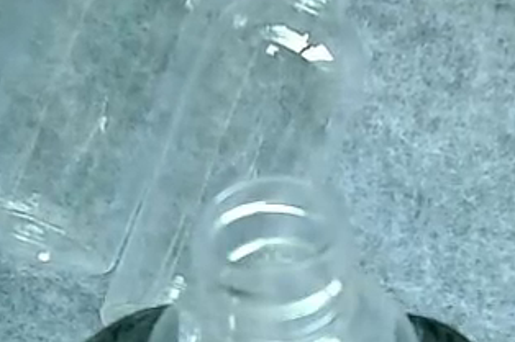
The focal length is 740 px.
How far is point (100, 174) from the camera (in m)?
0.209
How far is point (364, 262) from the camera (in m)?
0.218
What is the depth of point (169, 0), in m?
0.206
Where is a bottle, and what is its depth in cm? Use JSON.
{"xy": [74, 125], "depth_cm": 20.7}
